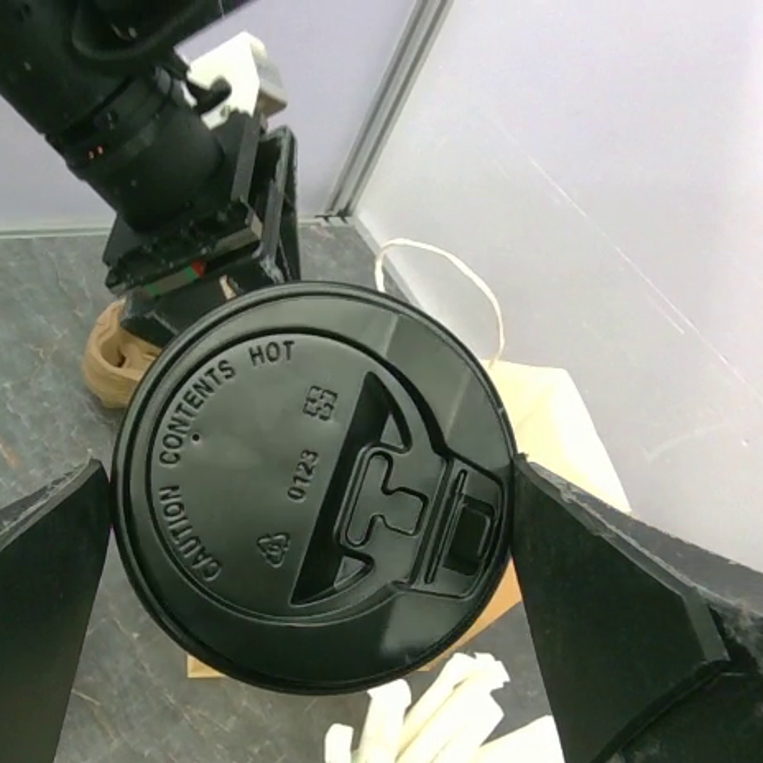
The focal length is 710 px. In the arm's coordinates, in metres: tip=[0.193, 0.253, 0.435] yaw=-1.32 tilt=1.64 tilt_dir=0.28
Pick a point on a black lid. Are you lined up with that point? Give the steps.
Black lid: pixel (314, 451)
Where the gripper would land if it went straight down: (306, 476)
Offset right in the picture ≈ -0.001 m
Offset up in the picture ≈ -0.001 m
Picture right, in the arm's axes = (cos(yaw), sin(yaw)) = (cos(-1.32), sin(-1.32)) = (0.248, -0.969)
Picture up, in the arm's axes = (-sin(yaw), cos(yaw)) = (0.969, 0.248)
Move = offset right × picture right + offset up × picture up = -0.001 × (0.248, -0.969) + (-0.001) × (0.969, 0.248) = (-0.001, 0.001) m
Goal = tip + move = (0.193, 0.253) + (-0.001, 0.001) = (0.192, 0.254) m
Length of the move = √((-0.001)² + 0.001²) = 0.001 m
Lined up (within 0.02 m)? 0.001 < 0.02, so yes
